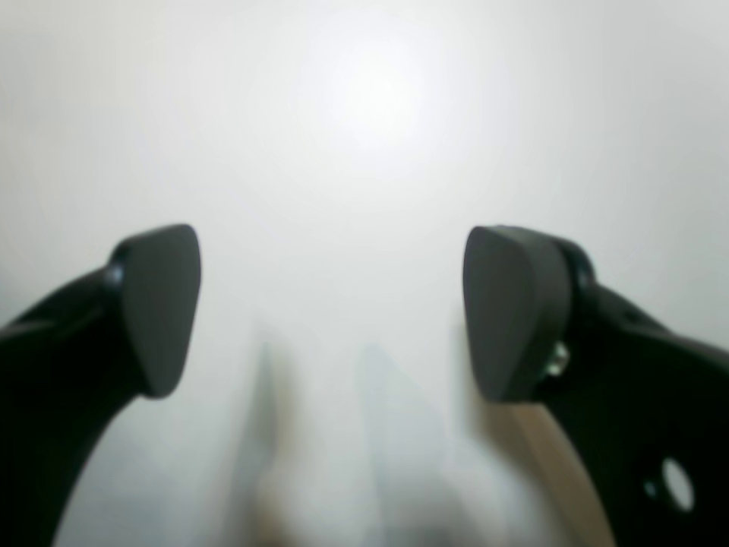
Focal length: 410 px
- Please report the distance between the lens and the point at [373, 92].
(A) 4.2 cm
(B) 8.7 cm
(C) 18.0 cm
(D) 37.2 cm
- C
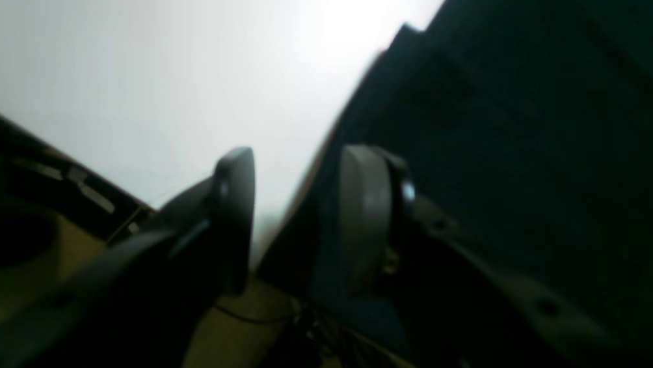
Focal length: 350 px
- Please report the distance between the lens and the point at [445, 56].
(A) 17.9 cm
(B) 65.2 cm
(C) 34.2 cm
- A
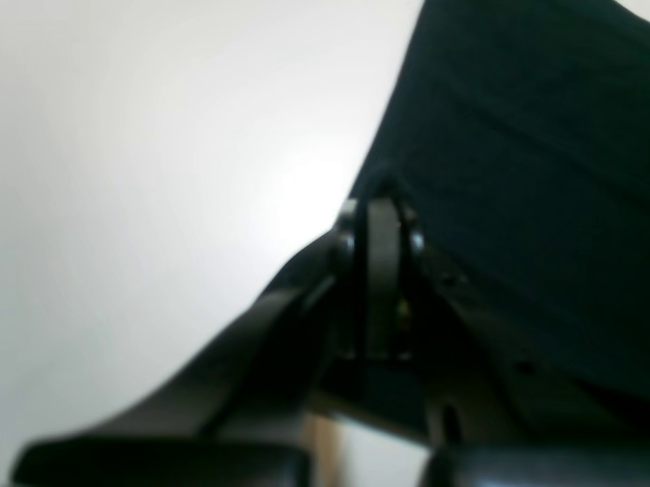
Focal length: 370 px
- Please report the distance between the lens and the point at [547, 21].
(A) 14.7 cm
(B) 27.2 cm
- B
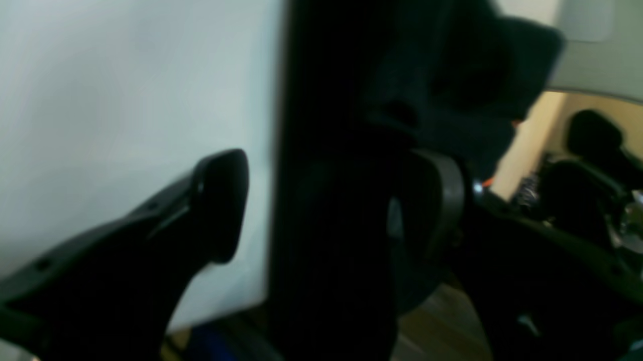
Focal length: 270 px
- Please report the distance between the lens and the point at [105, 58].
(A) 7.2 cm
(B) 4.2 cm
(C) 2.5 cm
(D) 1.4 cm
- A
